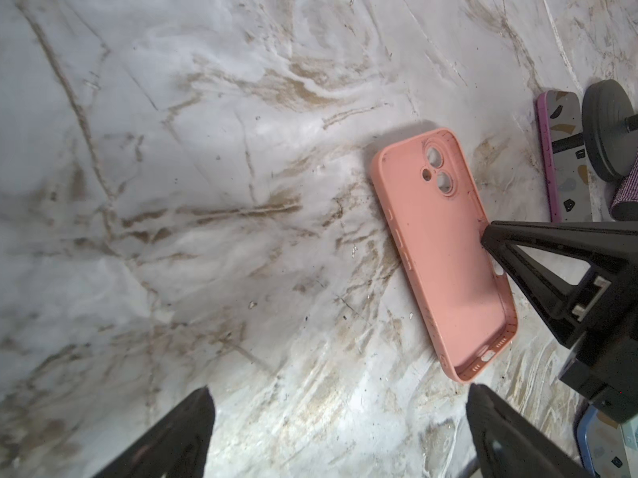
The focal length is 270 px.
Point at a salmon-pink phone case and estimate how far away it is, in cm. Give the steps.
Position in the image: (432, 206)
Edge pixels: (407, 140), (489, 361)
Size in pixels = sqrt((489 - 407)^2 + (361 - 140)^2) = 236 px
Physical size: about 16.1 cm
Depth = focal length * physical size / size in pixels = 270 * 16.1 / 236 = 18.4 cm
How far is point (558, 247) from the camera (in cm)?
15.8
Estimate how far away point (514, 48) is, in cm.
25.4
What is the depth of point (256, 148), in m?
0.138
